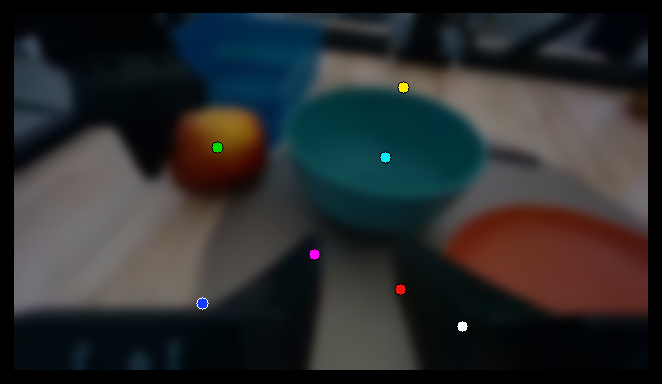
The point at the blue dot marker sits 0.206 m from the camera.
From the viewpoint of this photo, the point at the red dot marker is 0.097 m away.
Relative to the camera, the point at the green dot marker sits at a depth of 0.244 m.
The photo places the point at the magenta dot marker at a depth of 0.088 m.
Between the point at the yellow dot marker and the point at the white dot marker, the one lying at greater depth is the point at the yellow dot marker.
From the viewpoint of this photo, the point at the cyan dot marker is 0.304 m away.
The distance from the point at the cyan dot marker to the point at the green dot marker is 0.151 m.
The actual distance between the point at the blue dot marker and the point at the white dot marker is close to 0.186 m.
